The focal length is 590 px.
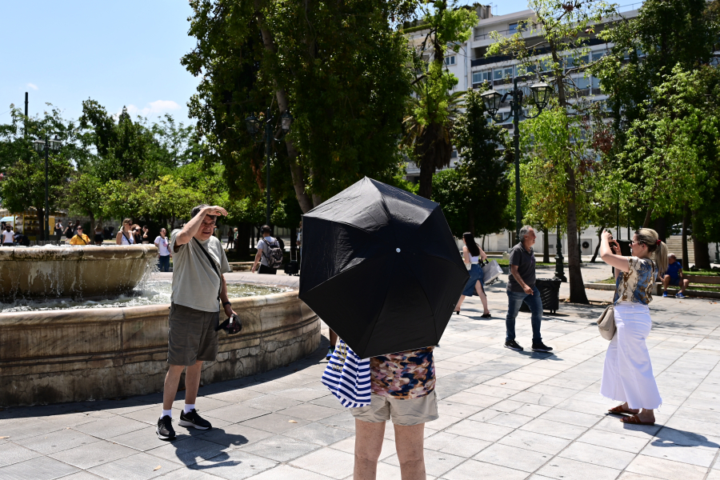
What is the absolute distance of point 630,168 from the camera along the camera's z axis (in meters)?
18.3

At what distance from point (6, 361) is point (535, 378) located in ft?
18.8

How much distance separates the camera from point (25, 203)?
144 feet

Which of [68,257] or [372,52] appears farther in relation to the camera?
[372,52]

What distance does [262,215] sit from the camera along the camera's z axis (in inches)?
1278

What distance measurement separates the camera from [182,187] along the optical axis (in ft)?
116

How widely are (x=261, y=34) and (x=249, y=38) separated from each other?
0.59m

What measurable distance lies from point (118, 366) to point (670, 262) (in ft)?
58.5

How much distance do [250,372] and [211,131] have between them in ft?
55.6

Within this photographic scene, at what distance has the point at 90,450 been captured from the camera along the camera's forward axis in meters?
4.47

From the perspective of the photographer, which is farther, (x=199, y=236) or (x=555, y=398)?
(x=555, y=398)

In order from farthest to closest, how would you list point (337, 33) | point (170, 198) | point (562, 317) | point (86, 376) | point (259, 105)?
1. point (170, 198)
2. point (259, 105)
3. point (337, 33)
4. point (562, 317)
5. point (86, 376)

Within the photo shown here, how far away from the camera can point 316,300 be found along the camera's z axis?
2.85 m

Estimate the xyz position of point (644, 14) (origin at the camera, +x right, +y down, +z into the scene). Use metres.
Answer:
(11.83, -9.36, 24.44)

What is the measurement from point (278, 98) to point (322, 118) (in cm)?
207

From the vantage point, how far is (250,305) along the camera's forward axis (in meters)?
6.94

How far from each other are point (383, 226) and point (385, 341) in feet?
1.79

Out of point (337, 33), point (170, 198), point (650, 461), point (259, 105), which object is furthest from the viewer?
point (170, 198)

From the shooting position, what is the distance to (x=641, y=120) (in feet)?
76.9

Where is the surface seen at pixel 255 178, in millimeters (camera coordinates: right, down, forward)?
(-3864, -2295, 21750)

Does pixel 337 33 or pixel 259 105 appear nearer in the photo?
pixel 337 33

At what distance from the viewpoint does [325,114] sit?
60.7 ft

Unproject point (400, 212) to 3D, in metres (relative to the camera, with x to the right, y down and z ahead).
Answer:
(0.20, -0.14, 2.94)
